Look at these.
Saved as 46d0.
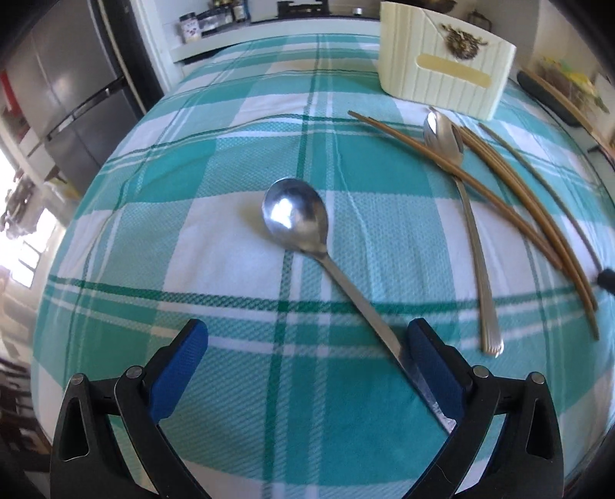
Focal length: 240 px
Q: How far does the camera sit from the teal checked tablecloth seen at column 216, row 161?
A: It's about 7.0 inches away.
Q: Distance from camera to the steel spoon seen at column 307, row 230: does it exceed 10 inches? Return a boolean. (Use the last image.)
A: false
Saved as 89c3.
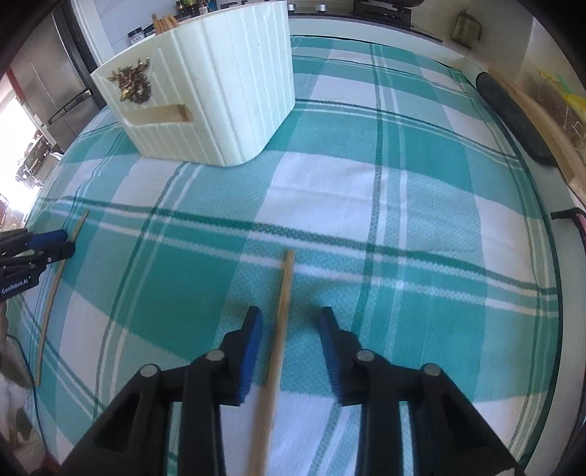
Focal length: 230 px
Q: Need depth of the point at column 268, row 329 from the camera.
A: 4.9 inches, roughly.
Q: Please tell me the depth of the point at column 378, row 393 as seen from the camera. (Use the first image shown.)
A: Close to 3.6 inches.
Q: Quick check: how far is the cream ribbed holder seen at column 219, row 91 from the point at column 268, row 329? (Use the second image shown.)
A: That's roughly 5.9 inches.
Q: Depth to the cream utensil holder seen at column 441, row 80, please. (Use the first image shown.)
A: About 7.0 inches from the camera.
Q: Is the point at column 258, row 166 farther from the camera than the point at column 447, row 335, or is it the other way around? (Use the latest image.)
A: Looks like the point at column 258, row 166.
